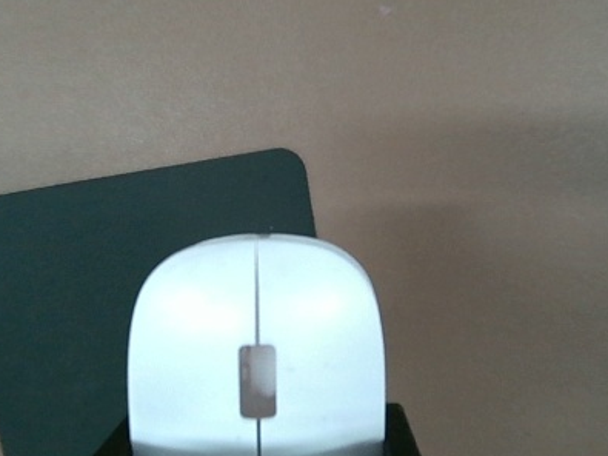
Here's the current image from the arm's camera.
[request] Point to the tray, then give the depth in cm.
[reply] I don't see the tray anywhere in the frame.
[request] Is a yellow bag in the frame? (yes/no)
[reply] No
[request] hey which is further back, the white mouse @ (253,313) or point (524,48)
Reply in plain English.
[reply] From the camera's viewpoint, the farther of the white mouse @ (253,313) and point (524,48) is point (524,48).
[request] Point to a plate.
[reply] I can't tell, because I don't see any plate.
